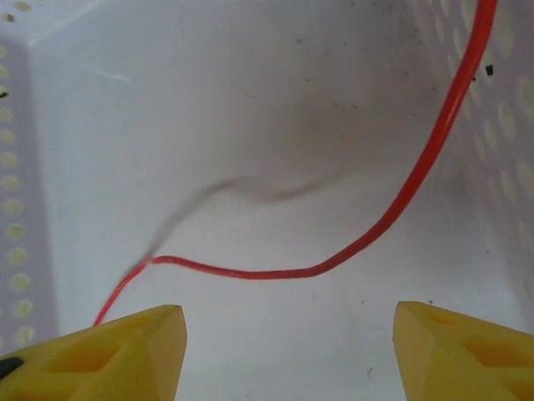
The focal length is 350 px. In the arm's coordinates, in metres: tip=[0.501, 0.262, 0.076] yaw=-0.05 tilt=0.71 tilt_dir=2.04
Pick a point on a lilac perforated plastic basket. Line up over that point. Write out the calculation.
Lilac perforated plastic basket: at (220, 66)
Where the gripper would land: (342, 292)
Error right in the image ≈ -0.056 m
Error up in the image ≈ 0.108 m
Image right, in the arm's axes = (cos(yaw), sin(yaw)) = (cos(-0.05), sin(-0.05)) = (0.999, -0.050)
Image up, in the arm's axes = (-sin(yaw), cos(yaw)) = (0.050, 0.999)
Move = error right × image right + error up × image up = -0.056 × (0.999, -0.050) + 0.108 × (0.050, 0.999) = (-0.051, 0.111) m
Goal = tip + move = (0.501, 0.262) + (-0.051, 0.111) = (0.450, 0.373) m
Distance to move = √((-0.051)² + 0.111²) = 0.122 m
Lined up before moving (within 0.02 m)? 0.122 ≥ 0.02, so no
